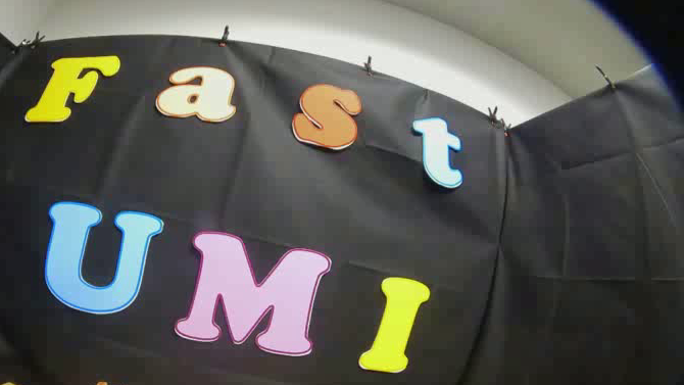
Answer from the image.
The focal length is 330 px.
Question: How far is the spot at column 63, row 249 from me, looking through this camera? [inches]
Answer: 24.5 in.

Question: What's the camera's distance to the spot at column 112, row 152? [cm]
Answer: 74.9 cm.

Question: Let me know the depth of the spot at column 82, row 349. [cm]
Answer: 55.7 cm.

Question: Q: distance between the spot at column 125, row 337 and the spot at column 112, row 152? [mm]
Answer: 574 mm.

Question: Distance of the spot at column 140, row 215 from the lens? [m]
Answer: 0.719 m.

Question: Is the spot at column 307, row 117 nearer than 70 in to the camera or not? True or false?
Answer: True.

